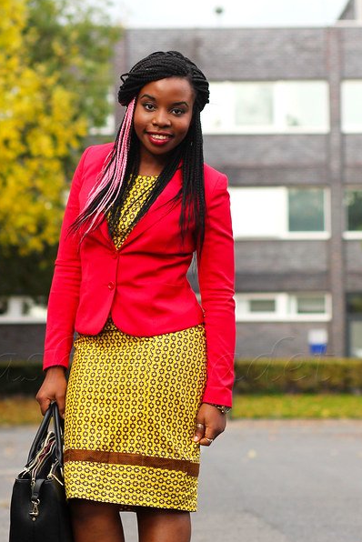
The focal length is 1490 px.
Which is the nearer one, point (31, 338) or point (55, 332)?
point (55, 332)

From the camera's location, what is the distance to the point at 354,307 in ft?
160

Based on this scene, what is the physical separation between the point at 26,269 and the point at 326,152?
12183 mm

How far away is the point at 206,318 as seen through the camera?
4.81m

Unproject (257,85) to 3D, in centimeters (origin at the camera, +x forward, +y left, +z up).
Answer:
(4912, -252, 610)

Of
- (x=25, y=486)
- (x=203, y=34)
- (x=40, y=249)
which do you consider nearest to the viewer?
(x=25, y=486)

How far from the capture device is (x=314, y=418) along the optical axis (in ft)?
106

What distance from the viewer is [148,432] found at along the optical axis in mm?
4693

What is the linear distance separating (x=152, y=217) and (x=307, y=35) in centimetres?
4514

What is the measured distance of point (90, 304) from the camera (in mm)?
4774

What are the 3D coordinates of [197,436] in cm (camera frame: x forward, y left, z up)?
(474, -5, -53)

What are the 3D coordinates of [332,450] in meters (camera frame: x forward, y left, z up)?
(20.63, -2.09, -2.48)

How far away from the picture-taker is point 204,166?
4910 mm

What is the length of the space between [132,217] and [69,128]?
28.9m

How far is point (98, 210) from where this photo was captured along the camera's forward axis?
15.7ft

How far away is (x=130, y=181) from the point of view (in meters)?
4.89

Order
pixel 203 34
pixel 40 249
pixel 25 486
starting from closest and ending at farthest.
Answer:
pixel 25 486, pixel 40 249, pixel 203 34

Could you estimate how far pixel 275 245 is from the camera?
4855 centimetres

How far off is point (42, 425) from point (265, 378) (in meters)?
32.6

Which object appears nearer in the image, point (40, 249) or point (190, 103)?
point (190, 103)

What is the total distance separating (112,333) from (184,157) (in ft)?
2.10

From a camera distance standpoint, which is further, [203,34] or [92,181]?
[203,34]

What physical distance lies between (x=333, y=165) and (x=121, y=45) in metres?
7.95
